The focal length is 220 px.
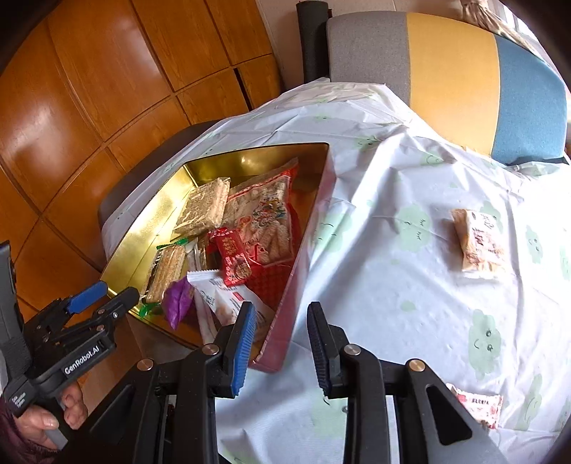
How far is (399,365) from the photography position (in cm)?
6.8

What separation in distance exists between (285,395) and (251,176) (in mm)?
314

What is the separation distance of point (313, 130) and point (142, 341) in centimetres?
47.6

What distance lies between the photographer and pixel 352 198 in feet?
0.831

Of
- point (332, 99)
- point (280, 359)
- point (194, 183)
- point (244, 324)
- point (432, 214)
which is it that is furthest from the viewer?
point (332, 99)

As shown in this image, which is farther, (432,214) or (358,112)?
(358,112)

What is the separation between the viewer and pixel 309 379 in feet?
0.509

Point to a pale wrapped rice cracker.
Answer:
(478, 245)

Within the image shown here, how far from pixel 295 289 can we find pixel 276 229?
7.9 cm

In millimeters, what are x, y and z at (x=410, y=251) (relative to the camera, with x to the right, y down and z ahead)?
(133, 3, 197)

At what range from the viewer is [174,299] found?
0.195 meters

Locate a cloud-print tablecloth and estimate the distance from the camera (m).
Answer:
(375, 250), 0.211 m

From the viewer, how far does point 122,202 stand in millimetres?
519

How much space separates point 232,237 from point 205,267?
47 mm

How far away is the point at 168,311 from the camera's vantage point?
18.9 cm

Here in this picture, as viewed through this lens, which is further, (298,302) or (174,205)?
(174,205)

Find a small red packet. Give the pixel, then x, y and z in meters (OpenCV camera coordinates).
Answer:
(232, 259), at (-0.045, 0.009, 0.202)

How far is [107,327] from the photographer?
0.116 m

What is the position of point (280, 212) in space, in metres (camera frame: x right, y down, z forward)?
(0.000, -0.040, 0.235)

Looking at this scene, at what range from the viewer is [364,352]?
0.073 metres

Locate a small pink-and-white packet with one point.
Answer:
[478,405]
